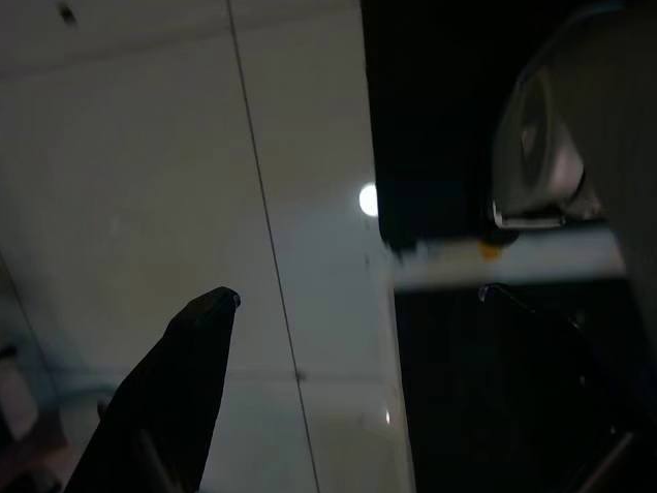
(1) So how far is the spot at 201,458 from the spot at 573,140 in m?
Solution: 0.197
(2) Looking from the camera, how much further away is the spot at 22,247 than the spot at 201,458 in m?
Solution: 0.740
(3) How much distance separates the camera from the spot at 47,308 in m?
Solution: 0.828
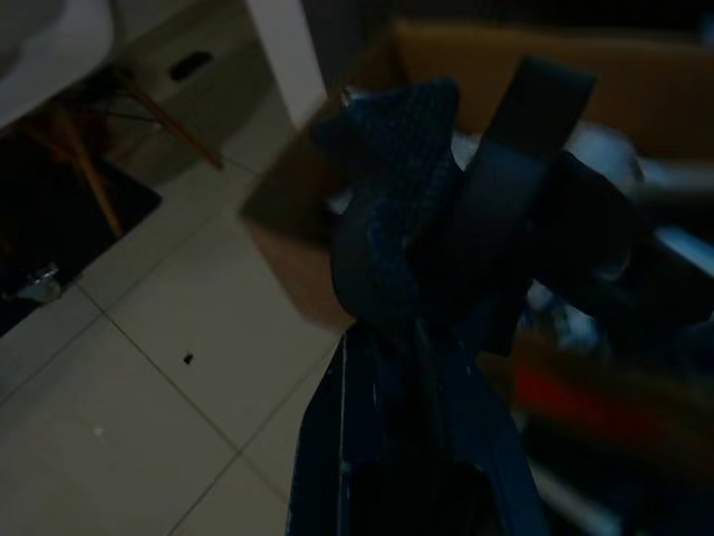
(4) So how far is the spot at 29,452 from the spot at 375,262 in m?
Solution: 1.025
(5) How much distance separates the camera from the spot at 375,262 in m?
Solution: 0.086
